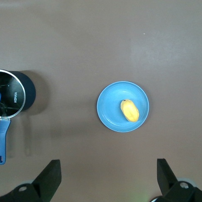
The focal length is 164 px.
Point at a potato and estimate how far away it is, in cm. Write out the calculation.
Pixel: (129, 110)
Endpoints: (123, 100), (136, 121)
Apparent span = sqrt((136 - 123)^2 + (121 - 100)^2) = 25 px
True span ≈ 9.0 cm
Distance from the camera = focal length * true span / apparent span = 164 * 9.0 / 25 = 59.0 cm
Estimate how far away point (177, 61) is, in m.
0.61
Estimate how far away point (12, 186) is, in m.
0.71
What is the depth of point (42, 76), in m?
0.63
